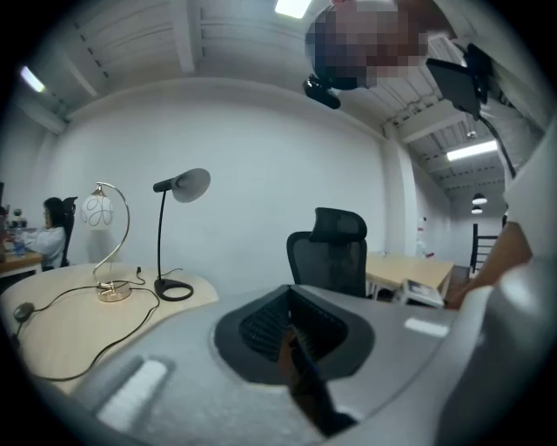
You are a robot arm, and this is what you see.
Query: For my depth test, please say which of the spot at 305,136 and the spot at 185,206 is the farther object.
Result: The spot at 305,136
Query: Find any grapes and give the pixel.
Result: I can't tell, because I don't see any grapes.
Query: Give a pixel on a chair, and its distance along the optical axis in cm.
Result: 335,253, 55 cm
